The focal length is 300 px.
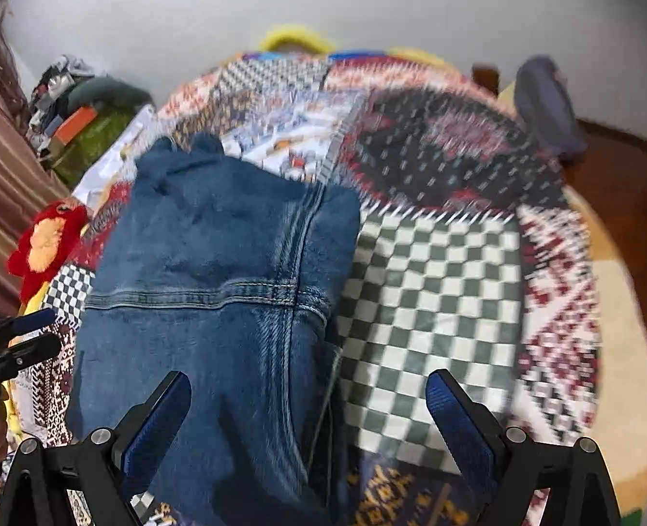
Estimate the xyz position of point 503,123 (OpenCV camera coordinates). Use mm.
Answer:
(228, -180, 297)

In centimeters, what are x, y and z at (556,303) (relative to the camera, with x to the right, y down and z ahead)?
(16.9, 2.4, 16.5)

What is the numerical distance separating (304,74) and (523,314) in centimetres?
52.8

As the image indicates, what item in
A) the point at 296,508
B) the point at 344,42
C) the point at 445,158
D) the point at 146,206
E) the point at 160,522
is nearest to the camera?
the point at 296,508

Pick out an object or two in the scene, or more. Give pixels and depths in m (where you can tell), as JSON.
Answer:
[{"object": "red plush toy", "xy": [46, 247]}, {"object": "dark bag", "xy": [546, 105]}, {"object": "bedspread", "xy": [440, 299], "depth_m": 0.201}]

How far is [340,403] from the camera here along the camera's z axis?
164mm

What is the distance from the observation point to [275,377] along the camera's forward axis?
0.125m

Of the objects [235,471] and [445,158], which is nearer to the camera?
[235,471]

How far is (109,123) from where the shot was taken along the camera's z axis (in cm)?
120.8

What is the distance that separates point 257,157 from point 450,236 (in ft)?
0.704

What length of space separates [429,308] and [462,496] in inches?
5.22

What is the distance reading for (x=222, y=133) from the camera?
0.457 metres

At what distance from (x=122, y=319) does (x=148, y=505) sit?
0.157 m

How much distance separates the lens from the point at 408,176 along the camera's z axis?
275 mm

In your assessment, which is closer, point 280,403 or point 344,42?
point 280,403

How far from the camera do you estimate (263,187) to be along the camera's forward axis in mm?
184

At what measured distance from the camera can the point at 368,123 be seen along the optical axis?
32.6 centimetres

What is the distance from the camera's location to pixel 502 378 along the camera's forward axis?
0.514 ft
